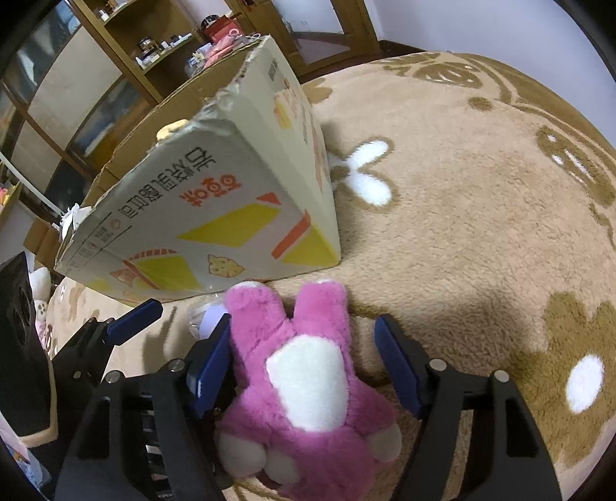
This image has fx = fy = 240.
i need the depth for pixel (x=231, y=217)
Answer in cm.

9.5 cm.

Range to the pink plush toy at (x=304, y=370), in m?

0.086 m.

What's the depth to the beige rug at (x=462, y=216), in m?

0.117 m.

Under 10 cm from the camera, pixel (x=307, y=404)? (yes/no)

Yes.

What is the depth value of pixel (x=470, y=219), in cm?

11.4 cm.

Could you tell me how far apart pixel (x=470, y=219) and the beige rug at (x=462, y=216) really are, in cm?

0.5 cm.

